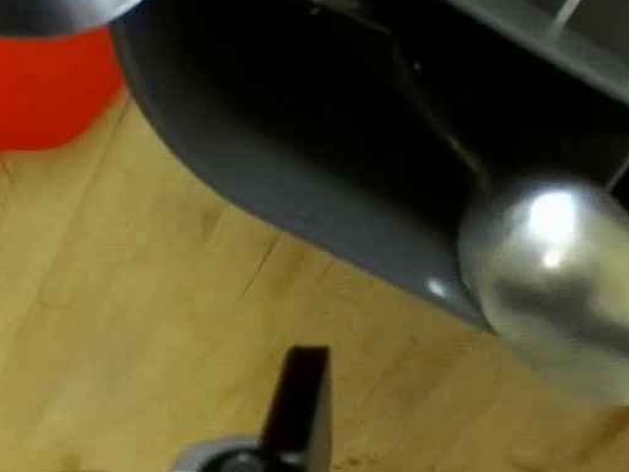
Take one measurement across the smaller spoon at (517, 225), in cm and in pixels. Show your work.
Real size ≈ 2.9 cm
Edge pixels: (461, 277), (572, 175)
Apparent size = √((572 − 461)² + (277 − 175)²) = 151 px
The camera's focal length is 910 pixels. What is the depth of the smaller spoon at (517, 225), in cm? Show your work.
Distance from the camera = focal length × real size ÷ apparent size = 910 × 2.9 ÷ 151 = 17.5 cm
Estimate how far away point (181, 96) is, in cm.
16.4
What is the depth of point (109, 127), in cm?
31.9
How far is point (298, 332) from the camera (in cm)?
37.0
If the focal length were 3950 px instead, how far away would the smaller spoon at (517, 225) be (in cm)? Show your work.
Distance from the camera = focal length × real size ÷ apparent size = 3950 × 2.9 ÷ 151 = 75.9 cm
